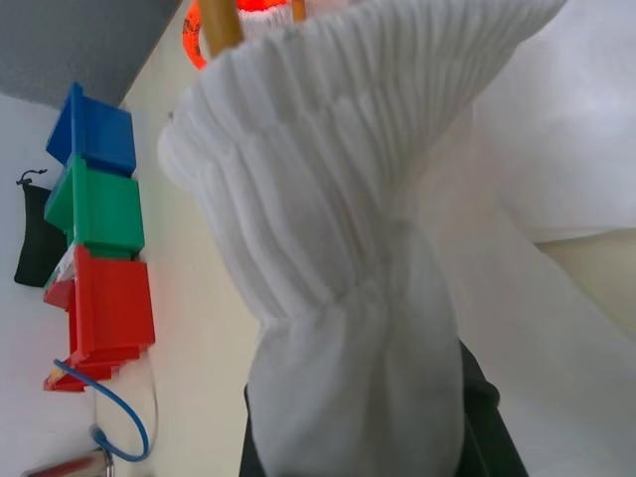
**Question:** Please give distance of the bunched elastic seen at column 328, row 249 from the spot at column 312, row 324.
**Answer:** Best guess: 1.2 cm.

**Question:** In terms of distance to the camera, which is greater: the spot at column 66, row 185 or the spot at column 312, row 324?
**Answer:** It would be the spot at column 66, row 185.

**Question:** What's the camera's distance to the bunched elastic seen at column 328, row 249?
**Answer:** About 5.9 cm from the camera.

**Question:** Along the viewing direction, how far away is the spot at column 62, row 73?
**Answer:** The spot at column 62, row 73 sits about 66.0 cm away.

**Question:** Compare the depth of the spot at column 234, row 26 and the spot at column 633, row 87. Which is farther?
**Answer:** The spot at column 633, row 87 lies farther out.

**Question:** So how far is the spot at column 384, row 197 from the spot at column 545, row 307?
**Answer:** About 11.9 cm apart.

**Question:** Which one is farther, camera-wise: the spot at column 545, row 307 or the spot at column 384, row 197?
**Answer:** The farther one is the spot at column 545, row 307.

